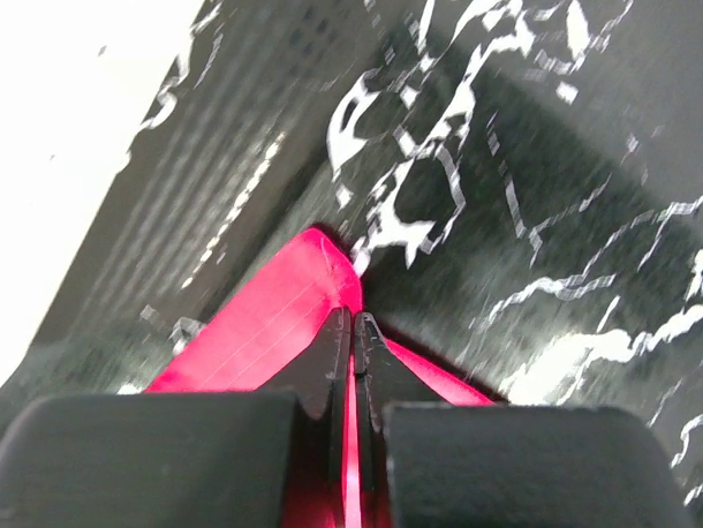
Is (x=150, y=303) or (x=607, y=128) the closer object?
(x=607, y=128)

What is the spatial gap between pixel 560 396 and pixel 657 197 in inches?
2.96

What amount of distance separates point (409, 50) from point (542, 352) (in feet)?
0.36

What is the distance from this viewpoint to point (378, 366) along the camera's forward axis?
0.10 meters

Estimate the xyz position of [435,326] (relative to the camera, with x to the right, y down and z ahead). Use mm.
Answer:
(29, 22, 157)

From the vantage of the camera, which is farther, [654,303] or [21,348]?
[21,348]

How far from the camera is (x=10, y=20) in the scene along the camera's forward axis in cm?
13.6

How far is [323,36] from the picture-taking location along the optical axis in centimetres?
13.2

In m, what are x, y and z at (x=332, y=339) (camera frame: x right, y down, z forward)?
(-0.005, 0.019, 0.115)

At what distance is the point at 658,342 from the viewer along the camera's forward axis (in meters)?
0.15

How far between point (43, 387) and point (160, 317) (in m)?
0.07

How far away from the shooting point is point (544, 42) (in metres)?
0.13

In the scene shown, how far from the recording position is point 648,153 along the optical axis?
132 millimetres

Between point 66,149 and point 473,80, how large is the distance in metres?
0.13

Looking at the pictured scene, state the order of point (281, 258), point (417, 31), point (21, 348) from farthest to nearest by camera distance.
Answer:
point (21, 348), point (281, 258), point (417, 31)

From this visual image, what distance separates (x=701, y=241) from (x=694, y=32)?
0.202ft

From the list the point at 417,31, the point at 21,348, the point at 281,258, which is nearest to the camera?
the point at 417,31

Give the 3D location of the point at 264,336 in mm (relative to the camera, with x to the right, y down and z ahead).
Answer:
(-31, 26, 160)

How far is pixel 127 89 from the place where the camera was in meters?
0.14

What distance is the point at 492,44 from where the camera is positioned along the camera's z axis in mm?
128

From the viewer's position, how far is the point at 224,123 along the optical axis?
0.469 feet

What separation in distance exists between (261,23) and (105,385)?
148mm
